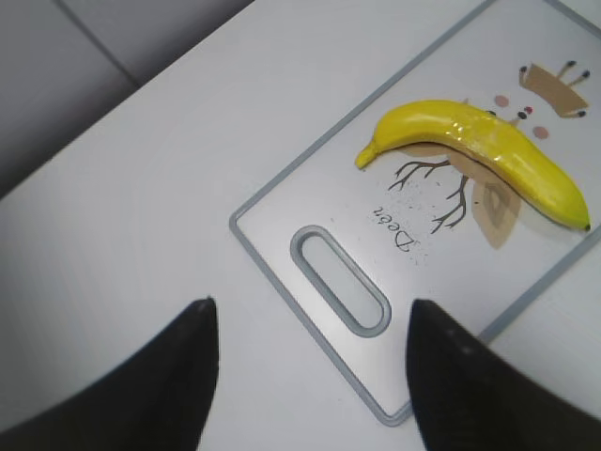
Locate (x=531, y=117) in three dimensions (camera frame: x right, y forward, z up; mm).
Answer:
(194, 395, 80)

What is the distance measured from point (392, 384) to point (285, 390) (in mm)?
88

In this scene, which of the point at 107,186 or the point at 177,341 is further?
the point at 107,186

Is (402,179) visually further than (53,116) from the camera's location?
No

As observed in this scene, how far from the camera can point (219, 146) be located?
46.0 centimetres

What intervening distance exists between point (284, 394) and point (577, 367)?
0.224 metres

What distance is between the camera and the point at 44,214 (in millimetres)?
484

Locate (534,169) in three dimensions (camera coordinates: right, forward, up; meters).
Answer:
(0.176, 0.352, 0.032)

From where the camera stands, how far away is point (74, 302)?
0.447 m

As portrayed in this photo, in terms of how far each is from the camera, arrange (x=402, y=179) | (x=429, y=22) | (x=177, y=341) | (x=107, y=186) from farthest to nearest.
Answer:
(x=107, y=186) → (x=429, y=22) → (x=402, y=179) → (x=177, y=341)

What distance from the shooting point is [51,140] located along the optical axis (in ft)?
1.710

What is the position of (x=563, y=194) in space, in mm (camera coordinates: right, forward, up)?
(192, 343, 13)

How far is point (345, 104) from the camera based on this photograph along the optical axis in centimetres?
44.2

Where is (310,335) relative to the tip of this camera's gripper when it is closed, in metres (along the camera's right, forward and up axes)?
(0.004, 0.269, -0.072)

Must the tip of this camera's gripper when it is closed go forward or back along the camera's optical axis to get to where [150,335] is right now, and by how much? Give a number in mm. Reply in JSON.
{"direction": "back", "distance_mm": 24}

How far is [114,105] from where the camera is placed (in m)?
0.536

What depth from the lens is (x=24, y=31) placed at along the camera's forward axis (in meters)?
0.419

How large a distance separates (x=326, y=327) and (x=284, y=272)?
0.197 feet

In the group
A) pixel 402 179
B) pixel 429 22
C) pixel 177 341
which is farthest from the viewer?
pixel 429 22

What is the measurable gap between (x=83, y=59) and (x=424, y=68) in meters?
0.341

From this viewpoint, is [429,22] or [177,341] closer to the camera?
[177,341]

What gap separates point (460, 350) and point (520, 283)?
0.297 meters

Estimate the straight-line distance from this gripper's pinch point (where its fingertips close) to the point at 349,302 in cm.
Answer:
27.2

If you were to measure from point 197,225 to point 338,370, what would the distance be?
7.30 inches

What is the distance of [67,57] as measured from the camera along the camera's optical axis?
46.2 cm

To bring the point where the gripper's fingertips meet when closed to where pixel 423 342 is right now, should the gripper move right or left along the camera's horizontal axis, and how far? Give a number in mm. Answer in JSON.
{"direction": "right", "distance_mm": 29}

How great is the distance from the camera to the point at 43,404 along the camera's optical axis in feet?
0.235
